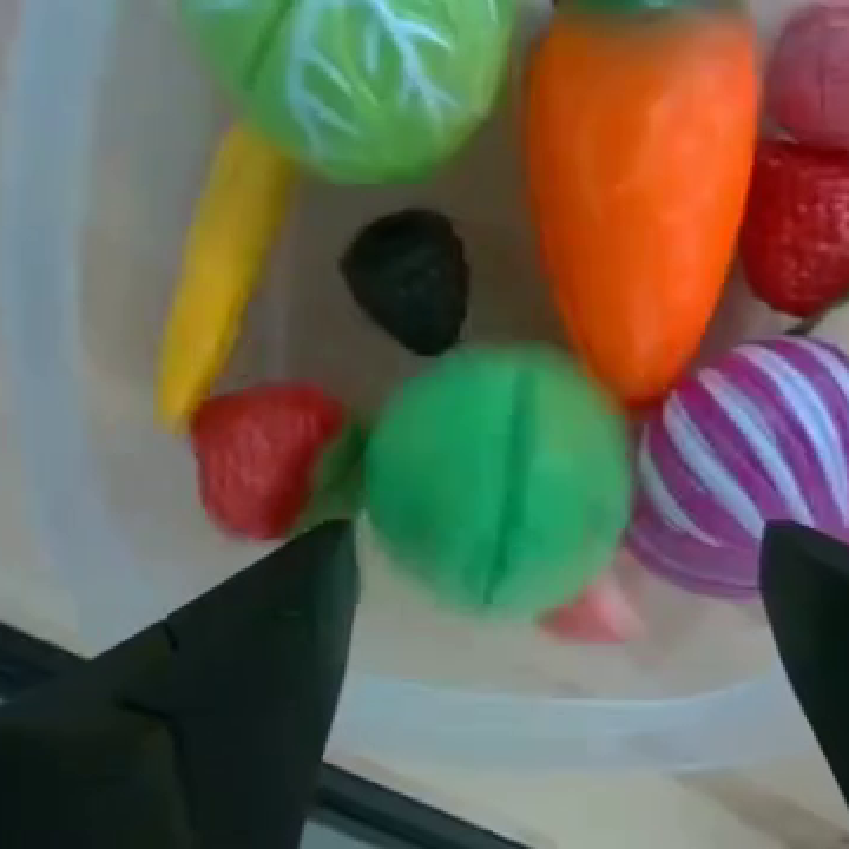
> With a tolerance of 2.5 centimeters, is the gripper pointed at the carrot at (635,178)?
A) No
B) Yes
A) No
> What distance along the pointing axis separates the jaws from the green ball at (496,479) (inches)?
0.8 inches
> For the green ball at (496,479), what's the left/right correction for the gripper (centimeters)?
1.3 centimeters to the left
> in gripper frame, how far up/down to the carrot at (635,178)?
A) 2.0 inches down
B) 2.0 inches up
B) 2.0 inches up
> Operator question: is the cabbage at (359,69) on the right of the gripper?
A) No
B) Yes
A) No
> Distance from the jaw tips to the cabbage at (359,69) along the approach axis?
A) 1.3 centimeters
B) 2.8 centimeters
B) 2.8 centimeters
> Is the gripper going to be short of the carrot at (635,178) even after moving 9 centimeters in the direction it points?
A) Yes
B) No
B) No
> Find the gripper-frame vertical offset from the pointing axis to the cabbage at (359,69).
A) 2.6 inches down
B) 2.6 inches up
B) 2.6 inches up
